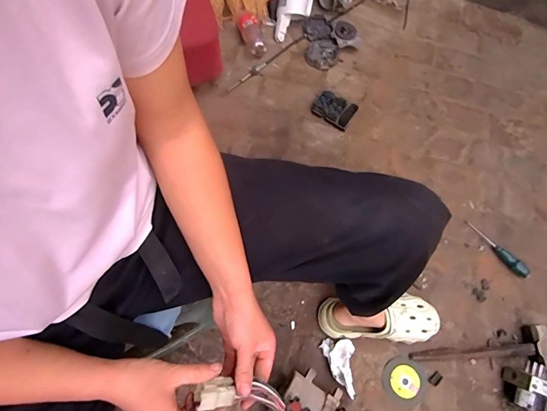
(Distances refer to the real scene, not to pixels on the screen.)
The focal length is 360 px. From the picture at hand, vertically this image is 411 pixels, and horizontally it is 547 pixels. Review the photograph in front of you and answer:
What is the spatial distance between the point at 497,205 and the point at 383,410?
631mm

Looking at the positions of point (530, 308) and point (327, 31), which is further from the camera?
point (327, 31)

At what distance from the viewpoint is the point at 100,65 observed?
0.223 meters

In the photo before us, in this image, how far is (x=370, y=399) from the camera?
802 millimetres

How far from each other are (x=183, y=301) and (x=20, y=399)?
195 mm

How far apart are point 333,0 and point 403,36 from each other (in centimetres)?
27.6

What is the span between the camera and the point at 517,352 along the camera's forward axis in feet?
2.761

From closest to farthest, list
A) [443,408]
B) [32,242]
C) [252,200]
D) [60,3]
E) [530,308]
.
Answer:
[60,3], [32,242], [252,200], [443,408], [530,308]

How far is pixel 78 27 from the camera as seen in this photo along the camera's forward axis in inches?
8.01

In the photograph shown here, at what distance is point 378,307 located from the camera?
0.628 m

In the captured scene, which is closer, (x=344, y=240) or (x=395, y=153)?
(x=344, y=240)

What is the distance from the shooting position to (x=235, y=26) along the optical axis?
3.995 ft

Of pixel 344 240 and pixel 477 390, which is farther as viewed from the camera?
pixel 477 390

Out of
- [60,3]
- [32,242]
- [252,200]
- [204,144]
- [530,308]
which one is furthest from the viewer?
[530,308]

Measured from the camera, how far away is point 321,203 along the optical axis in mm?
455

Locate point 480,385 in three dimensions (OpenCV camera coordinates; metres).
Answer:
(0.473, 0.411, 0.829)

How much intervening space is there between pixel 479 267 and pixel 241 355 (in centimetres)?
76.3

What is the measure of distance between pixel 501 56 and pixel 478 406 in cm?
109.7

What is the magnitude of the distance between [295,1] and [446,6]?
24.16 inches

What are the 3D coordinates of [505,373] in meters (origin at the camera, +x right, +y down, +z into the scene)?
(0.529, 0.383, 0.826)

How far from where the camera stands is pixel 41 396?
358 millimetres

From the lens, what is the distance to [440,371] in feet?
2.724

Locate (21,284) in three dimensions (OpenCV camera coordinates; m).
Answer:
(-0.190, 0.059, 0.273)
